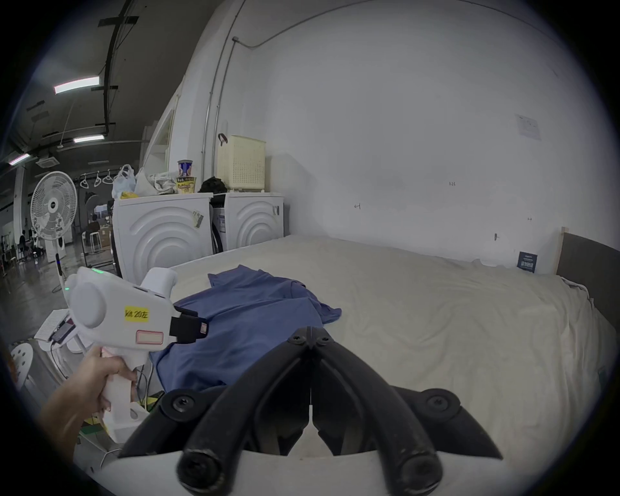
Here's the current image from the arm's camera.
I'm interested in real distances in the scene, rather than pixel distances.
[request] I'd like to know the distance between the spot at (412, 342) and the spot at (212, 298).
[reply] It's about 0.515 m.
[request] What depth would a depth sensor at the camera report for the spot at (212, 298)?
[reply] That's 0.465 m.
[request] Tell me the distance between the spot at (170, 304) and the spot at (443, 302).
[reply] Close to 0.628 m.
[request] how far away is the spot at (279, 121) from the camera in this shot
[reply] It's roughly 1.499 m from the lens.
